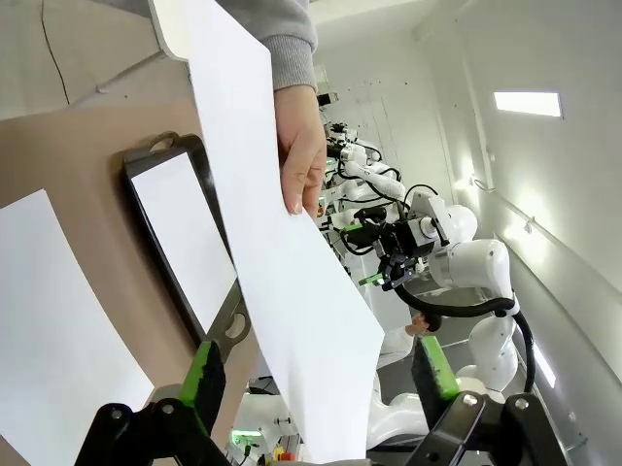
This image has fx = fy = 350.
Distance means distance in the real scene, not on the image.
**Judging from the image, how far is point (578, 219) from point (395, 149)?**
Roughly 291.9 cm in a straight line.

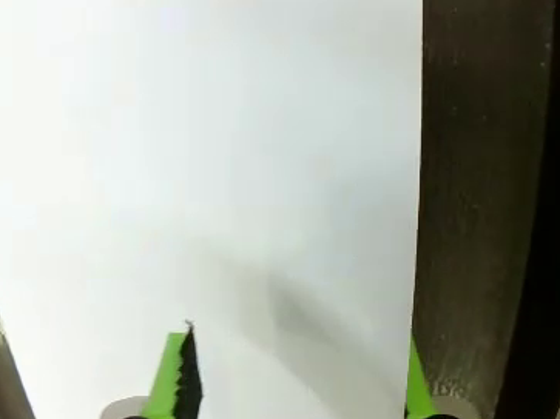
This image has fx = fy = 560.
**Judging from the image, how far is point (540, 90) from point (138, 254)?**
Roughly 15.2 cm in a straight line.

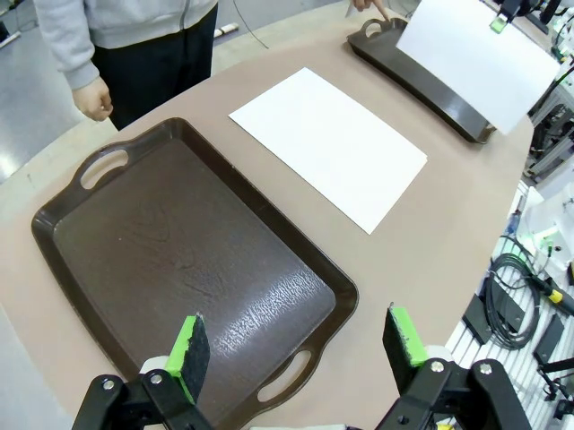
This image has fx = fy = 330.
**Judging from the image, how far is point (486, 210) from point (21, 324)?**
Roughly 80.1 cm in a straight line.

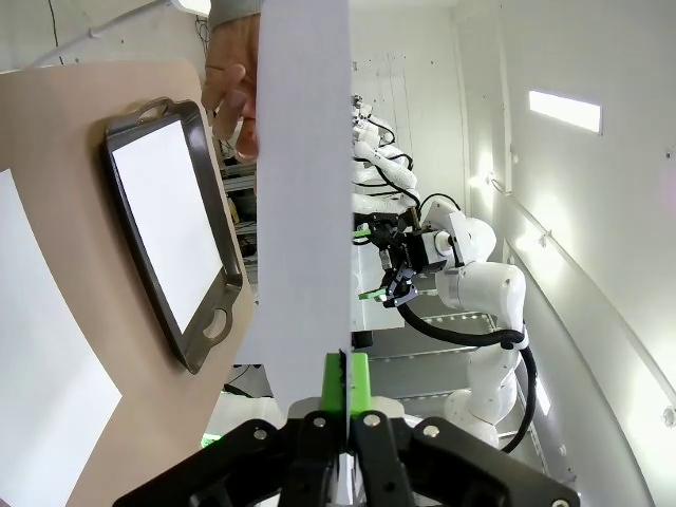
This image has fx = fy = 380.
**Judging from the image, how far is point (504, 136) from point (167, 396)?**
Roughly 390.7 cm in a straight line.

